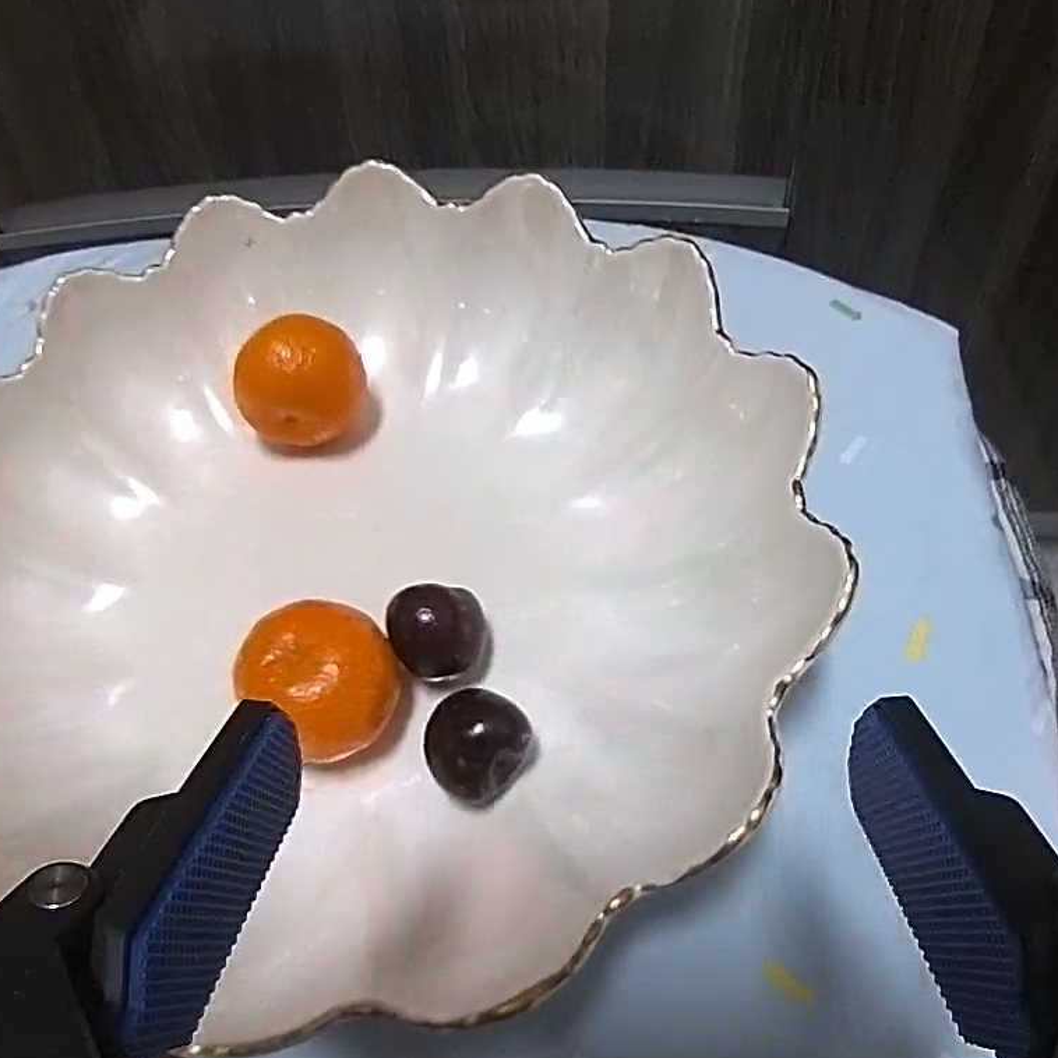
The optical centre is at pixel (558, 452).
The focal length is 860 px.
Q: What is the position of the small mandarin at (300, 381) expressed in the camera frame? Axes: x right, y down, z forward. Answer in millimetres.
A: (-92, -32, 280)
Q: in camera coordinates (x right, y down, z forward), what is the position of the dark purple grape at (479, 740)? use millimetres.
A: (-25, 69, 217)
